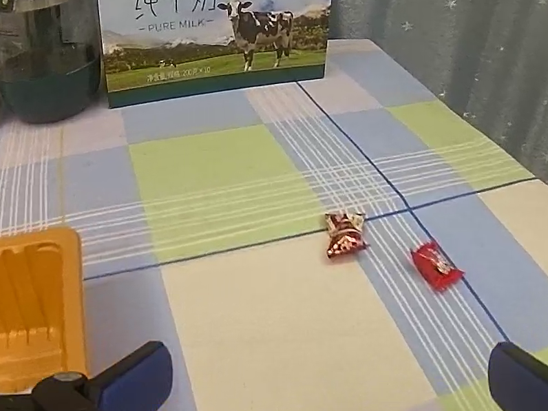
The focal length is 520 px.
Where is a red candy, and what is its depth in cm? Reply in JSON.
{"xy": [434, 267], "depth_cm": 38.7}
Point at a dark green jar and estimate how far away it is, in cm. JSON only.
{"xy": [48, 40], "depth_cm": 46.1}
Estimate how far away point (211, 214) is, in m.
0.426
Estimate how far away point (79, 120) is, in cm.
52.0
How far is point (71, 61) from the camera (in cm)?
49.0
